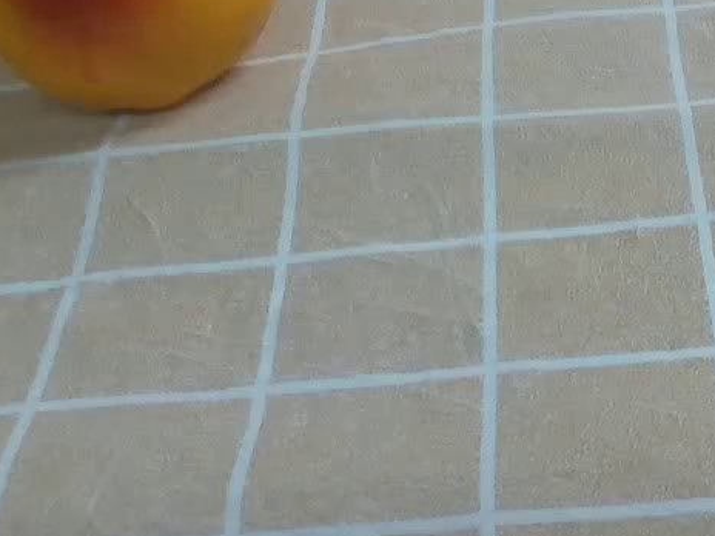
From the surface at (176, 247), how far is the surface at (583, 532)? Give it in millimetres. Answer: 126
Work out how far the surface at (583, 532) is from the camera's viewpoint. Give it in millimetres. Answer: 255
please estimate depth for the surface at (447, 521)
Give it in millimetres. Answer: 263
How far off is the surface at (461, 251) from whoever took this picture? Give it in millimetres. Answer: 312
